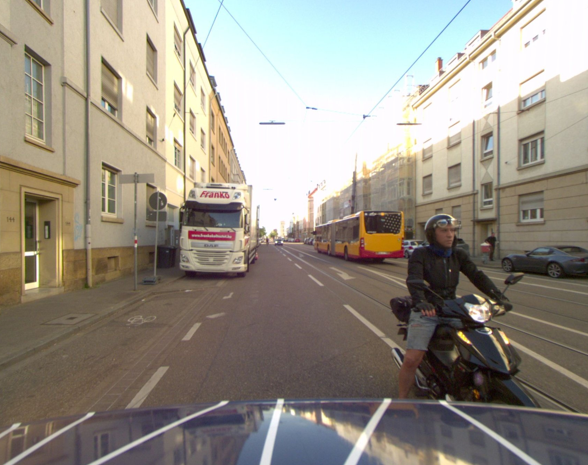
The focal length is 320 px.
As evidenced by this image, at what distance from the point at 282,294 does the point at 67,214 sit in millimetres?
6118

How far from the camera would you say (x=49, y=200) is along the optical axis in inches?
290

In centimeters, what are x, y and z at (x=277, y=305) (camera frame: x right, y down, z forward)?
(-43, 182, 778)

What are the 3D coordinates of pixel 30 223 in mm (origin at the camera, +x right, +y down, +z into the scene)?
(-6557, -225, 7559)

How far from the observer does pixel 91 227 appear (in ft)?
30.4

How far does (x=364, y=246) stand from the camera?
17.1 metres

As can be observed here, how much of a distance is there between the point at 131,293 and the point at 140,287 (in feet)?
3.91

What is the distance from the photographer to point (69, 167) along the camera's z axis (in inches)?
324

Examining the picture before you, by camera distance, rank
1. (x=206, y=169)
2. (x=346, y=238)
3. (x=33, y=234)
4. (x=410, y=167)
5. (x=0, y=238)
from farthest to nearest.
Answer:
(x=410, y=167)
(x=206, y=169)
(x=346, y=238)
(x=33, y=234)
(x=0, y=238)

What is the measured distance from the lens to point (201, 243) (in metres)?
11.3

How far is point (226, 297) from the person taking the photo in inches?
344

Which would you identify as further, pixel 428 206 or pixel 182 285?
pixel 428 206

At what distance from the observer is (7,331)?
16.6ft

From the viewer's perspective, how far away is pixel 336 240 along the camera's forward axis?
950 inches

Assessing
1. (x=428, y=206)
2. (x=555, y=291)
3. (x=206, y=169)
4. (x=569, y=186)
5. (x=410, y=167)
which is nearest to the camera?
(x=555, y=291)

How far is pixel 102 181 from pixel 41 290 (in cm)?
422

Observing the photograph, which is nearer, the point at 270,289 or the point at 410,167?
the point at 270,289

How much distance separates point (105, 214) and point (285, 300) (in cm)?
690

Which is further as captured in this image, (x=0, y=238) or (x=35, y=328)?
(x=0, y=238)

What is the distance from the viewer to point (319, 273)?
46.9 ft

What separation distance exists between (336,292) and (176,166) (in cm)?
1400

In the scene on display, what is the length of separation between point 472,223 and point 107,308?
23.8 meters

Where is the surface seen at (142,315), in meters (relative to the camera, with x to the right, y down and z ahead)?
(-3.32, 1.81, 6.71)
